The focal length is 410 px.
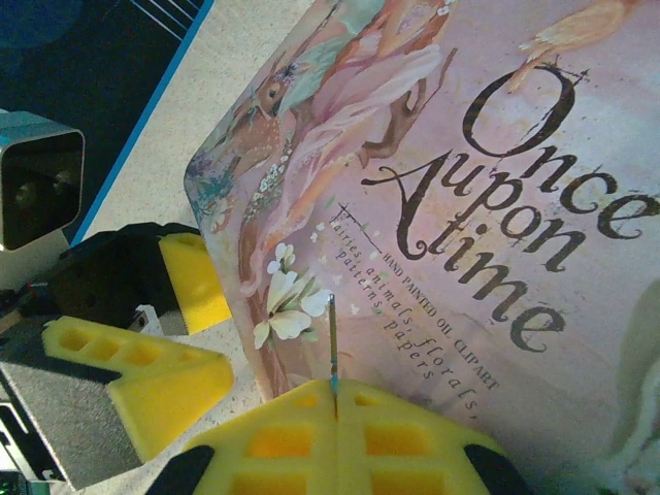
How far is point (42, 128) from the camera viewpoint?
5.97 inches

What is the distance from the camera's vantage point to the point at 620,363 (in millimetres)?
72

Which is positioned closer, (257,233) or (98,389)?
(98,389)

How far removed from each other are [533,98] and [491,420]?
0.077m

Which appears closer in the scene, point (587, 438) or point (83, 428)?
point (587, 438)

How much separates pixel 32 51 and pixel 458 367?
686 mm

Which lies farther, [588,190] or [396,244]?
[396,244]

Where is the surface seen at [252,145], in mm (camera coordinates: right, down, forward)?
(-35, -47, 180)

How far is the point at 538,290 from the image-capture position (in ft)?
0.278

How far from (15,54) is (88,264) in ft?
1.735

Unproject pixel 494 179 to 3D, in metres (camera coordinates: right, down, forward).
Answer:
(0.040, -0.018, 0.100)

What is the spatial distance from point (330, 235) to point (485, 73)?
0.064 meters

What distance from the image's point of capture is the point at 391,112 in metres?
0.130

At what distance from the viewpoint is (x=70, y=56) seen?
563 mm

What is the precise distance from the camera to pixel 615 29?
9.3cm

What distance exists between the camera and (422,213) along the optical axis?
11.0 cm

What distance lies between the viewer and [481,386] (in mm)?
85
